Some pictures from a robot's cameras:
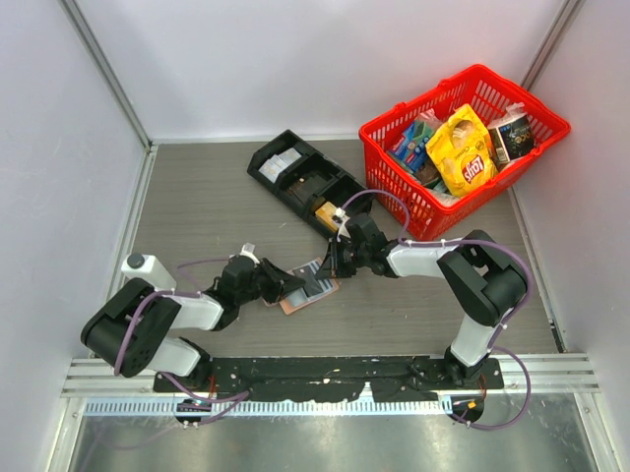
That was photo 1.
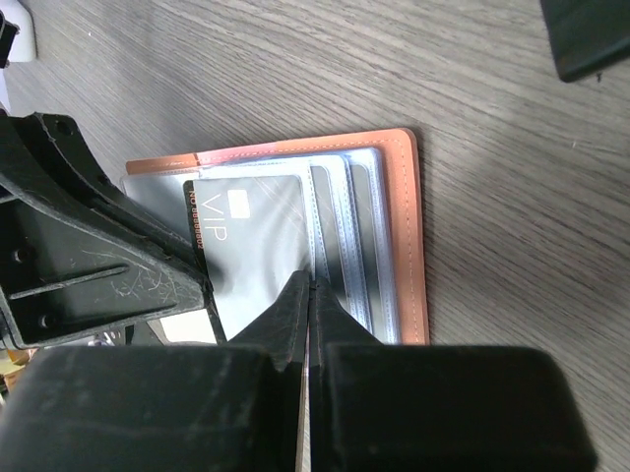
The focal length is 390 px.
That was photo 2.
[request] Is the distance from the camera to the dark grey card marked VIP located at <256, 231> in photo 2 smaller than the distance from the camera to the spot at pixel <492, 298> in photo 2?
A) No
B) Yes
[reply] A
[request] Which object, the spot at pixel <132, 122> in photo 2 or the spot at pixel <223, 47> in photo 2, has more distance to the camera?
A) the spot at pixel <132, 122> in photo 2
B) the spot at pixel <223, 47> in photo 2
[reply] A
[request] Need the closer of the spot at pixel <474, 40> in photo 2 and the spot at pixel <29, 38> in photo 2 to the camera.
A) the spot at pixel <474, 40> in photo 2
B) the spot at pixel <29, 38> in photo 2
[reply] A
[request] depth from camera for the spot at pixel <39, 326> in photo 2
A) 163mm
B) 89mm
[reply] A
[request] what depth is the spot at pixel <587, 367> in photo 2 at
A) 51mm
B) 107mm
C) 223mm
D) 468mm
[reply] B
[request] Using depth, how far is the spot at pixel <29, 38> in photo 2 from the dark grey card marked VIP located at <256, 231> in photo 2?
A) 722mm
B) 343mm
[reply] B
